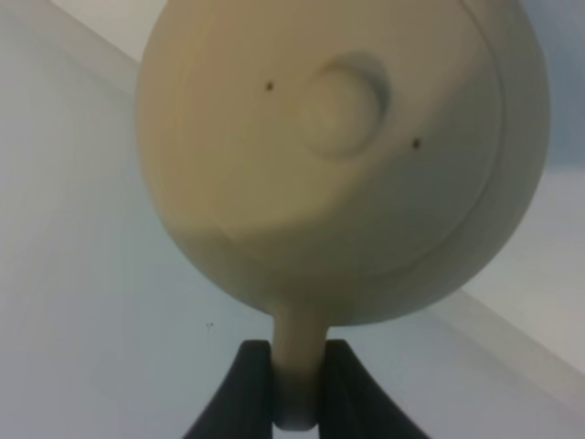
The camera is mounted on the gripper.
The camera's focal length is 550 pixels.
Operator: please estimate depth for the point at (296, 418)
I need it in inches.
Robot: Roughly 4.3 in.
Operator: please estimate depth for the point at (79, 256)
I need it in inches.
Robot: Roughly 11.7 in.
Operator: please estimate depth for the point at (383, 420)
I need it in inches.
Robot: Roughly 3.6 in.
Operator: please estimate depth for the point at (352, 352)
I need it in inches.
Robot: Roughly 4.5 in.
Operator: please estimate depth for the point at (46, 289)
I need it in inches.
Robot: Roughly 11.7 in.
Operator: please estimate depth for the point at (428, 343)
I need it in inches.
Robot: Roughly 12.9 in.
